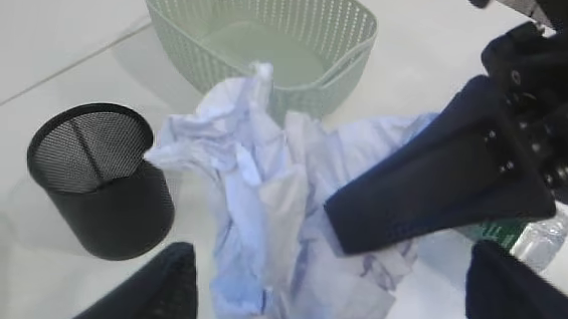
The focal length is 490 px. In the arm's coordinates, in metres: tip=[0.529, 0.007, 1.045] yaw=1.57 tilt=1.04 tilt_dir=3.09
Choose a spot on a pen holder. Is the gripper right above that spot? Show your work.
Pen holder: pixel (96, 178)
Going straight down, the gripper lands: below the image
Gap right in the image ≈ -0.173 m
Gap up in the image ≈ 0.189 m
Image right, in the arm's axes = (cos(yaw), sin(yaw)) = (cos(1.57), sin(1.57)) = (0.001, 1.000)
Image up, in the arm's axes = (-sin(yaw), cos(yaw)) = (-1.000, 0.001)
Move = gap right × image right + gap up × image up = -0.173 × (0.001, 1.000) + 0.189 × (-1.000, 0.001) = (-0.189, -0.173) m
Target = tip + move = (0.529, 0.007) + (-0.189, -0.173) = (0.340, -0.166) m
Length of the move = √((-0.189)² + (-0.173)²) = 0.256 m
Lined up (within 0.02 m)? 0.256 ≥ 0.02, so no
